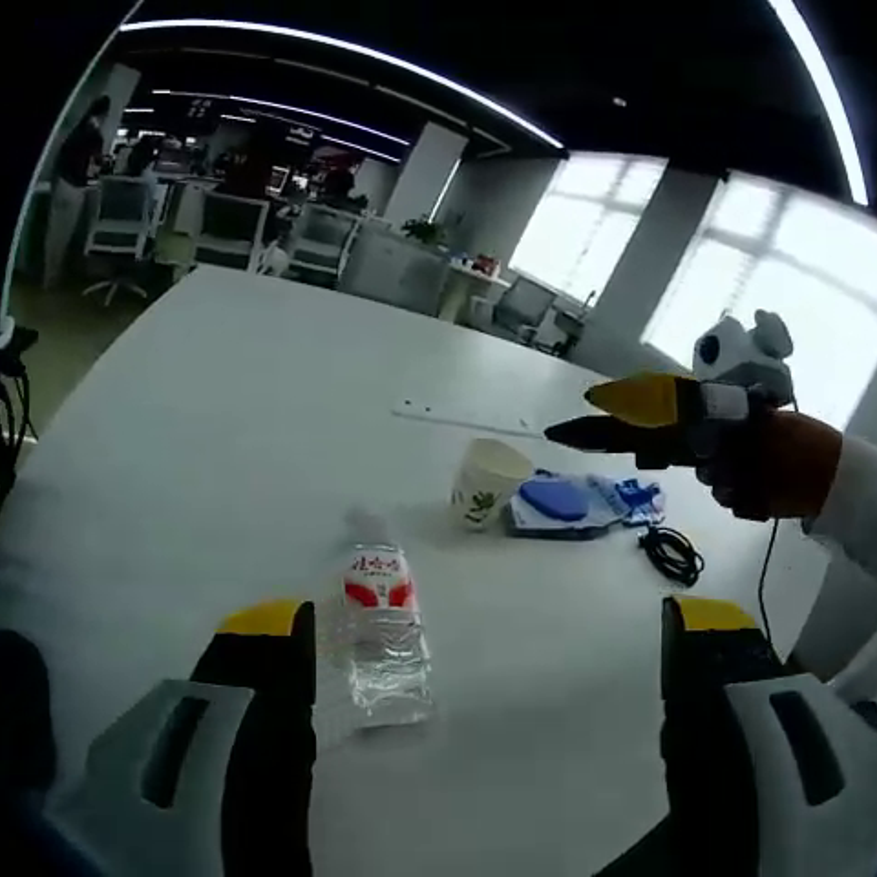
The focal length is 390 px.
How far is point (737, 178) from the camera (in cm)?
213.2
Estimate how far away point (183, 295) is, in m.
0.55
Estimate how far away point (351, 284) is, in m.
1.49
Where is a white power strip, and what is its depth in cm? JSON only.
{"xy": [466, 417], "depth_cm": 63.2}
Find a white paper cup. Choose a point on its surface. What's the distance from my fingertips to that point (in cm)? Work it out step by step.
Where the fingertips would meet: pixel (481, 582), depth ≈ 12.4 cm
White paper cup: pixel (486, 483), depth ≈ 36.5 cm
Ahead = object depth - fingertip depth = 36.5 - 12.4 = 24.1 cm
Right of the fingertips ≈ 0.0 cm
Down from the fingertips ≈ -0.4 cm
Distance = √(ahead² + right² + down²) = √(24.1² + 0.0² + (-0.4)²) = 24.1 cm
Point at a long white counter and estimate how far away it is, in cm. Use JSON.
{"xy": [240, 421], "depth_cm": 36.9}
